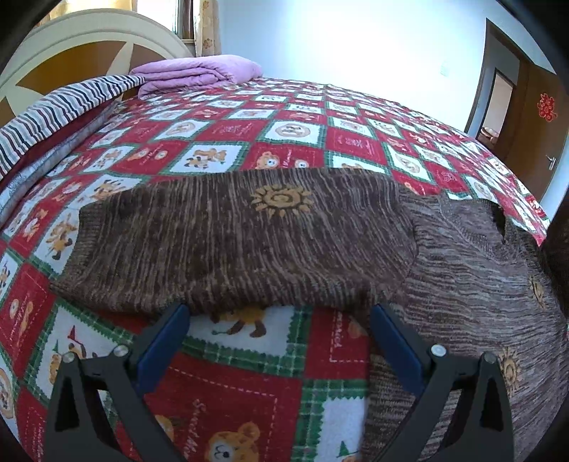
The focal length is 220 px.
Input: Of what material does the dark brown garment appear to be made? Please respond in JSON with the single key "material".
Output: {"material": "fabric"}
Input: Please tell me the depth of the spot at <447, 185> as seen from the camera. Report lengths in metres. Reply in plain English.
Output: Around 0.275 m.
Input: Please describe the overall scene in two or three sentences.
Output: The photograph shows a bed covered with a red, white and green patterned cover featuring teddy bears, upon which a dark brown garment is spread out. A folded purple cloth lies at the far side of the bed, and black-and-white striped fabric lies at the left near a curved headboard. A pale blue wall and a brown door with a red ornament are visible in the background, while dark gripper fingers appear in the foreground.
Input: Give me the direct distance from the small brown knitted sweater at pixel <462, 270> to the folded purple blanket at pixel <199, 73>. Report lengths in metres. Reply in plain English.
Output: About 0.939 m.
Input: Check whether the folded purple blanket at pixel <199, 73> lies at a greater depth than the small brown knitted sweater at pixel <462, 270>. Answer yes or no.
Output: Yes
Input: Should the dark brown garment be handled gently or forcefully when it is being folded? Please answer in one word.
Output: Gently
